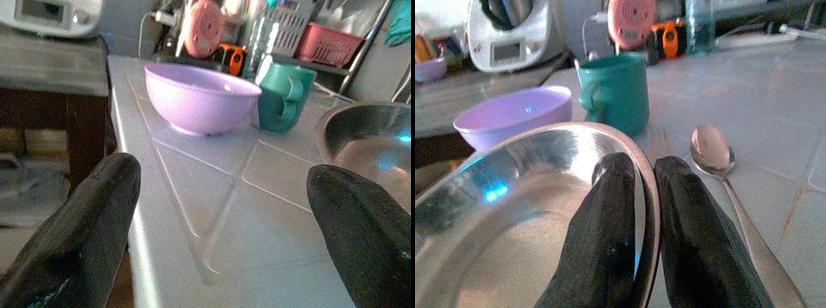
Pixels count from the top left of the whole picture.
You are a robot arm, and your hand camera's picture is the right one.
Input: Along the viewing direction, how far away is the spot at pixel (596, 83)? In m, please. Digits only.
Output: 0.267
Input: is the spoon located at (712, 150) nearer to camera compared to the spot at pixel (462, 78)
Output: yes
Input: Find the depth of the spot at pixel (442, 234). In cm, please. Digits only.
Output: 16.5
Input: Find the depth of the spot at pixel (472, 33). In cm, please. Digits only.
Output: 85.2
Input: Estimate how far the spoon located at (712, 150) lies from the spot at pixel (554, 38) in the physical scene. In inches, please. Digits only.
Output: 30.6
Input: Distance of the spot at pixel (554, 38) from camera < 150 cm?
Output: yes
